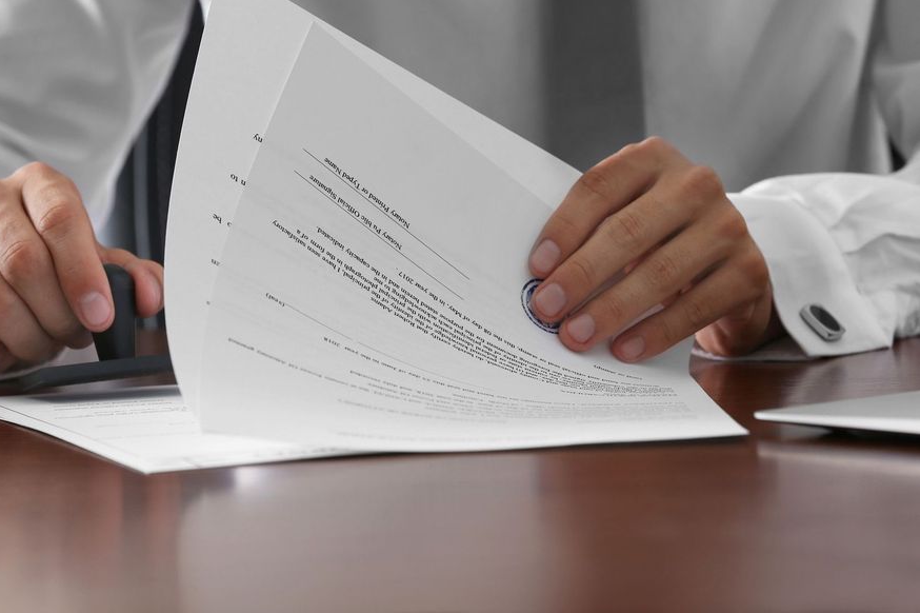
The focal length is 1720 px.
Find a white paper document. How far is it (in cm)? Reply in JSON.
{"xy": [354, 276], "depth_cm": 57.8}
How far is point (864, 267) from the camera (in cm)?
86.0
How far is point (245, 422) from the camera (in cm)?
52.4
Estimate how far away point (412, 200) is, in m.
0.610
